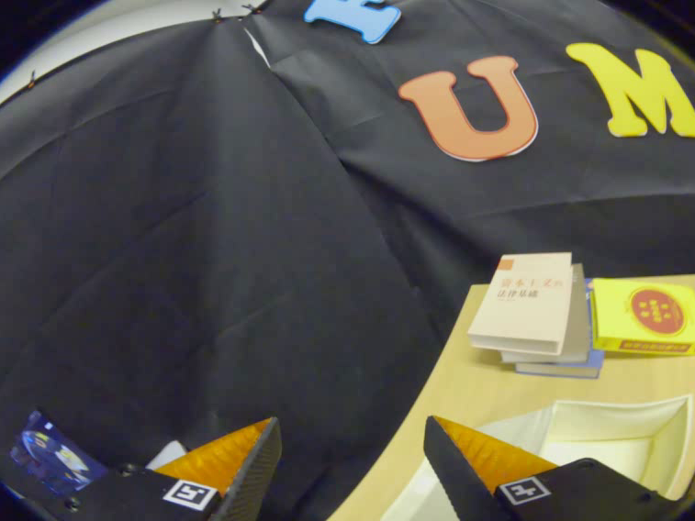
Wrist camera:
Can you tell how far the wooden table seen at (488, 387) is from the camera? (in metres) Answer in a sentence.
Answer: The camera is 0.458m from the wooden table seen at (488, 387).
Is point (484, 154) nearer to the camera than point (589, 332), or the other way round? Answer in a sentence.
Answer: Pretty sure it's point (589, 332).
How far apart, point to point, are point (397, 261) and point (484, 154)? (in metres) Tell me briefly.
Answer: Around 0.489m.
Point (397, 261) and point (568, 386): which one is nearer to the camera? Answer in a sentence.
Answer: Point (568, 386) is closer to the camera.
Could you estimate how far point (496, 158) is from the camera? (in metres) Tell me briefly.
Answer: Depth: 0.668m.
